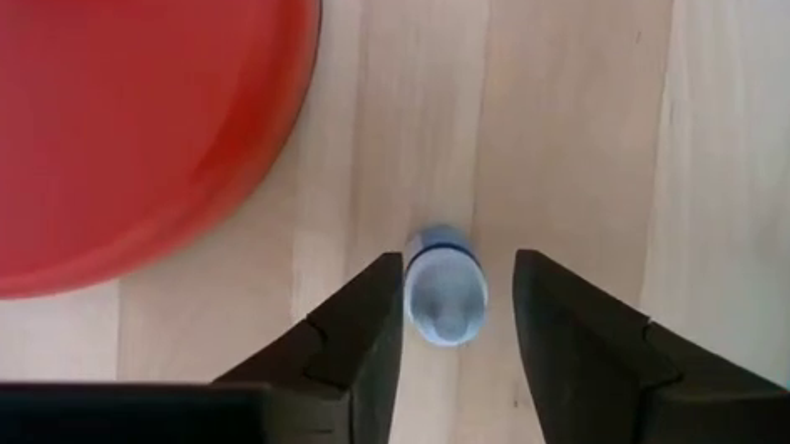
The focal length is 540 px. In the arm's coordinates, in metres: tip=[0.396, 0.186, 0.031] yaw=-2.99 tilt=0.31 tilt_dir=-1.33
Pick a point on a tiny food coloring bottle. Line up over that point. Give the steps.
Tiny food coloring bottle: pixel (446, 292)
Where the gripper would land: (463, 270)
Gap right in the picture ~ -0.004 m
Gap up in the picture ~ -0.004 m
Picture right, in the arm's axes = (cos(yaw), sin(yaw)) = (cos(-2.99), sin(-2.99)) = (-0.989, -0.151)
Picture up, in the arm's axes = (-sin(yaw), cos(yaw)) = (0.151, -0.989)
Move = gap right * picture right + gap up * picture up = -0.004 * (-0.989, -0.151) + (-0.004) * (0.151, -0.989) = (0.003, 0.005) m
Goal = tip + move = (0.396, 0.186) + (0.003, 0.005) = (0.399, 0.191) m
Distance to move = sqrt(0.003**2 + 0.005**2) = 0.006 m
Lined up before the move (within 0.02 m)? 0.006 < 0.02, so yes
